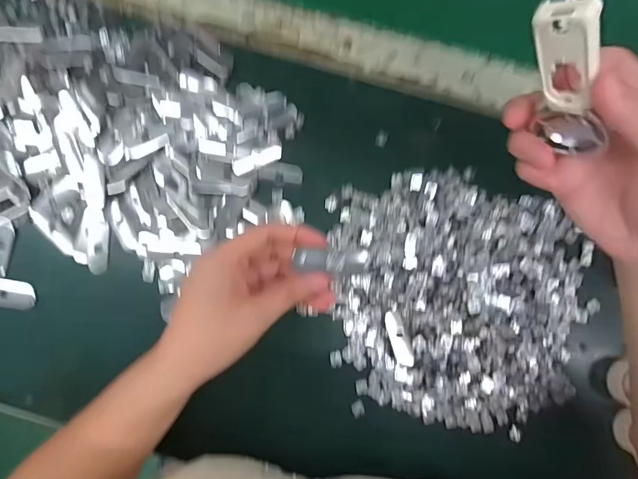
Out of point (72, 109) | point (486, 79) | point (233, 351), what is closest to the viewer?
point (233, 351)

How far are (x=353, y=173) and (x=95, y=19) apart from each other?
0.972 ft

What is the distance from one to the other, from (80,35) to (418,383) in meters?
0.467

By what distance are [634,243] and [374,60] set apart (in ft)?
0.885

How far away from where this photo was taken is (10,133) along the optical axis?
36.0 cm

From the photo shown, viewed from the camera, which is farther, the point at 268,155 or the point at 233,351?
the point at 268,155

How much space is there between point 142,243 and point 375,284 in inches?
8.73

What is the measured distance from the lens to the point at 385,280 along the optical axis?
1.262ft

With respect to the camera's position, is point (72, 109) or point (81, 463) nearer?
point (81, 463)

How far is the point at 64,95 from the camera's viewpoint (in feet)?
1.210

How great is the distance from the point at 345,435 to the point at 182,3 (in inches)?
17.40

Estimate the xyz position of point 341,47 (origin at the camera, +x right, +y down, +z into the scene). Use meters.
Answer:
(0.021, -0.186, 0.411)

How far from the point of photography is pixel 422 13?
0.479m

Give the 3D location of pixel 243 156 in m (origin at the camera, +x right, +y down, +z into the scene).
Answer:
(-0.072, -0.079, 0.388)

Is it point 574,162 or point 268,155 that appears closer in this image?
point 574,162

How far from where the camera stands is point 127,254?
1.228 feet

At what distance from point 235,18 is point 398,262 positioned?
28.7 cm

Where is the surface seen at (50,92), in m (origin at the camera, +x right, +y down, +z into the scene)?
(-0.249, -0.136, 0.366)

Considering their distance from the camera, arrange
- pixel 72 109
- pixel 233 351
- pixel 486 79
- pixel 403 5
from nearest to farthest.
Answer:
pixel 233 351 < pixel 72 109 < pixel 486 79 < pixel 403 5

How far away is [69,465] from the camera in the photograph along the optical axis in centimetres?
26.5

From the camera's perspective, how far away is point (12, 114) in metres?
0.361

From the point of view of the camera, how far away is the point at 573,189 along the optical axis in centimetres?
26.3

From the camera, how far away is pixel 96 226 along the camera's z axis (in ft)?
1.228
